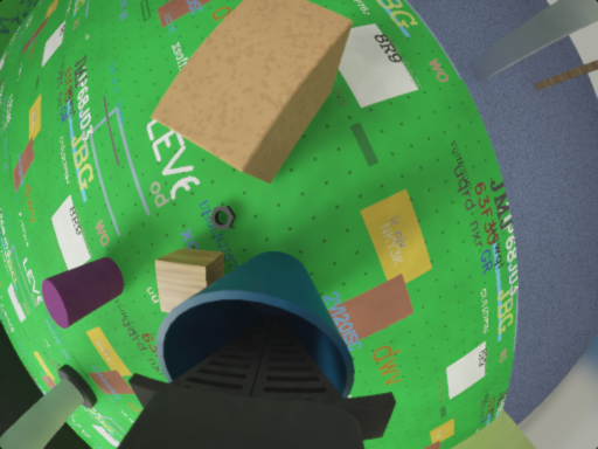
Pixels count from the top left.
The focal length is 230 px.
Taking depth into account, what's the distance between the nut at 216,218 and the box at 257,82 in inches?
Best guess: 4.3 in.
does the point at 251,313 sit closer to the lens than the box at 257,82 does
no
How far from the camera would you say the nut at 216,218 is in inches?
Somewhere near 6.4 in.
How far away from the viewer does the cylinder at 82,290 sit in inches?
Approximately 4.7 in.
Quick one: depth of the cup at 241,315 in inches?
Maybe 6.0 in.
From where this photo was taken, how far away is the cube at 186,274 in inches?
The depth is 5.2 in.
Is it more than 5 in from the camera to the point at 50,249?
yes
